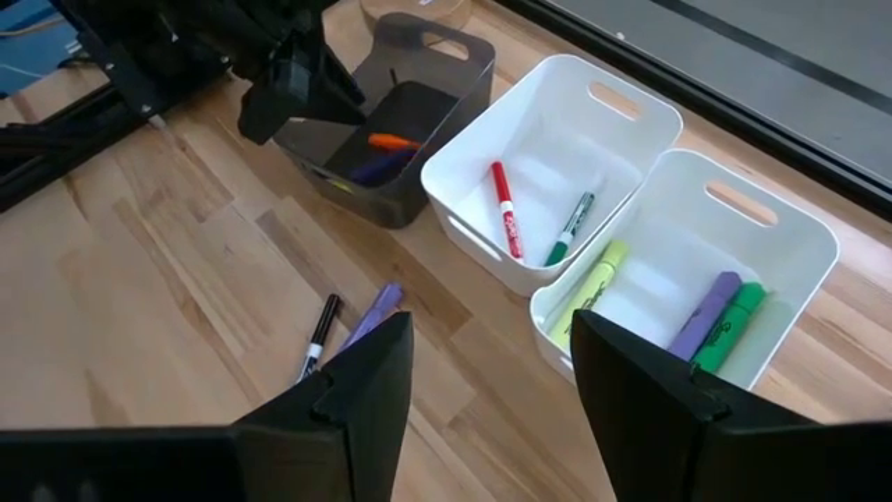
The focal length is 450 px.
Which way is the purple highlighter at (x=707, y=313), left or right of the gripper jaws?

right

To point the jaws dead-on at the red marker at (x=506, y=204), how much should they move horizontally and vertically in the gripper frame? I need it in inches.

right: 1.5, then down: 2.0

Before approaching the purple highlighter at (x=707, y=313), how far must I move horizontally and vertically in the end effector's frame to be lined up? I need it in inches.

right: 7.4, then down: 4.4

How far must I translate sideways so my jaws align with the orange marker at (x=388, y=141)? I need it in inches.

left: 3.2

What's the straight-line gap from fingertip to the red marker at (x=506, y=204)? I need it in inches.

12.7

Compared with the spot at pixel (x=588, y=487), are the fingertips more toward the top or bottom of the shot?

top

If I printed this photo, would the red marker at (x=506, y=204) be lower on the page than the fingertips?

no

